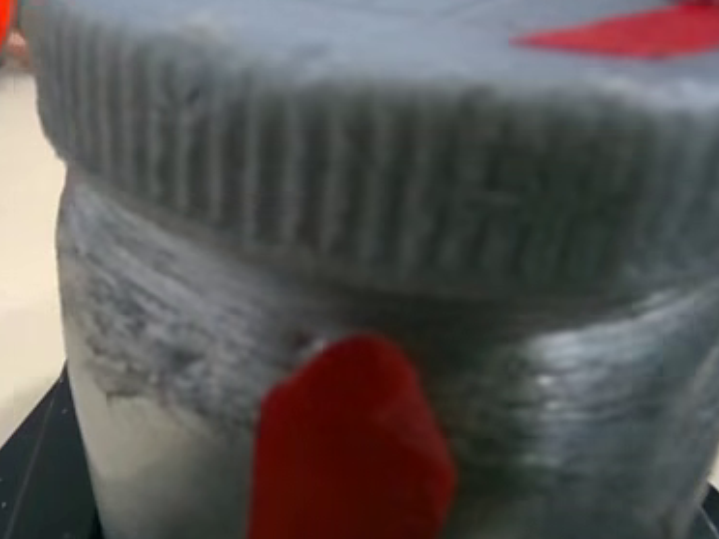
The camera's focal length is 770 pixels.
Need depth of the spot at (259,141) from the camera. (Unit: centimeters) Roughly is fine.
about 5 centimeters
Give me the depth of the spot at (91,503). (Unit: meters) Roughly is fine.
about 0.06 meters
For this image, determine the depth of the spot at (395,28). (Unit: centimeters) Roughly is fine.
about 5 centimeters
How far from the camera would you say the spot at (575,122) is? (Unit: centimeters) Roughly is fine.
about 5 centimeters
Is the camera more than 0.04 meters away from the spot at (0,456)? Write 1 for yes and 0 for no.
1
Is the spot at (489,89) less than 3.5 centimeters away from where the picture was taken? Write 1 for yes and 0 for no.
0
